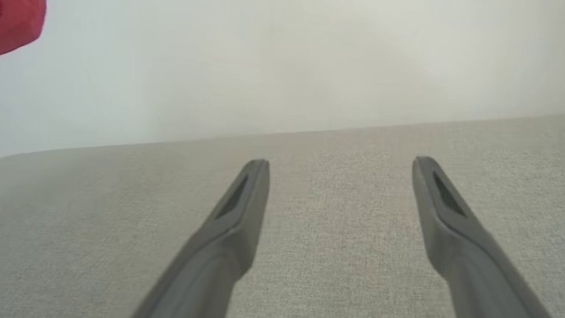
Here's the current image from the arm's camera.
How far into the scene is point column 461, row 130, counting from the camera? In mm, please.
386 millimeters
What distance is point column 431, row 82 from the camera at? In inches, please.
21.7 inches
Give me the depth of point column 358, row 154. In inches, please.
14.9 inches
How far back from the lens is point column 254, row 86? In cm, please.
64.4 centimeters
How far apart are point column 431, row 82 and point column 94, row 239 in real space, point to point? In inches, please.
19.4 inches
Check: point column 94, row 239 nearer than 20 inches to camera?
yes
